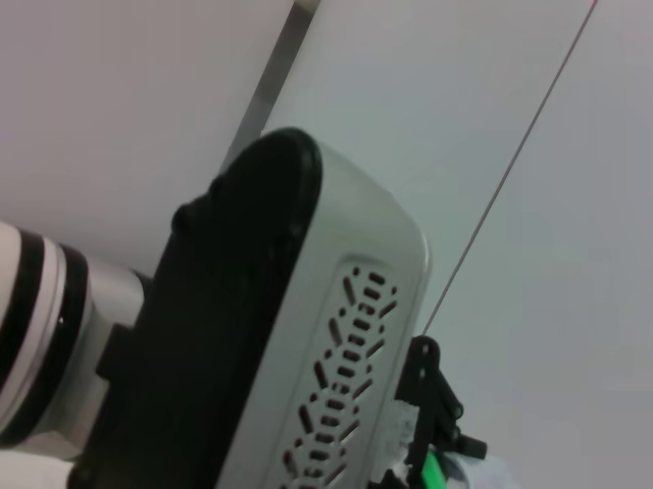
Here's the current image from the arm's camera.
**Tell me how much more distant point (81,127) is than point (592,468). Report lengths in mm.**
~209 millimeters

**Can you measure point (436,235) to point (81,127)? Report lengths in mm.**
~392 millimeters

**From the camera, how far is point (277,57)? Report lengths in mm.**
~829 millimeters

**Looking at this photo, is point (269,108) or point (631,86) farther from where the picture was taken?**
Point (269,108)

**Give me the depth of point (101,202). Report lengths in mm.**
~700 millimeters

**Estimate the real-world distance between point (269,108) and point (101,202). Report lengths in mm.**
~268 millimeters

